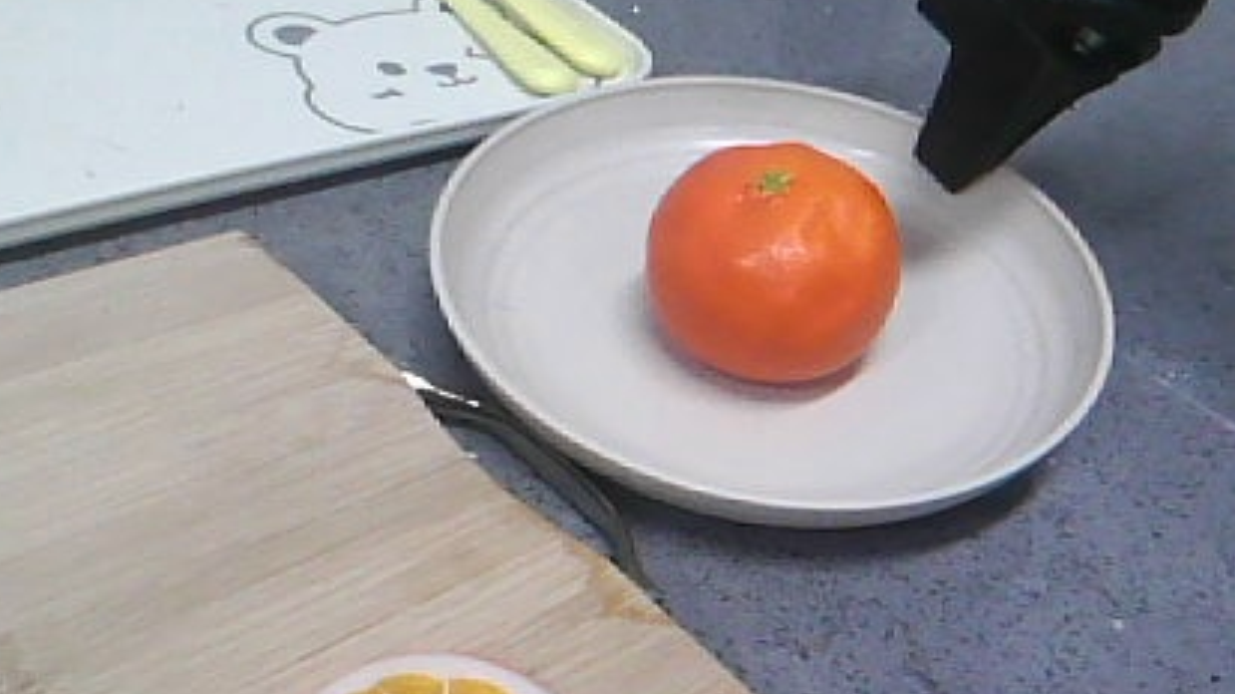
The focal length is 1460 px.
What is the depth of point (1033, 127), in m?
0.459
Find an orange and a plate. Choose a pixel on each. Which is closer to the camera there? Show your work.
Orange: pixel (775, 249), depth ≈ 39.2 cm
Plate: pixel (988, 366), depth ≈ 45.7 cm
Comparison: 39.2 < 45.7
Closer: orange
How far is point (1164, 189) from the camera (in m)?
0.585
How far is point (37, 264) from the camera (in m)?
0.412
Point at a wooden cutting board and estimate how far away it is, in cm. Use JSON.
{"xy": [130, 501], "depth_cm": 32.9}
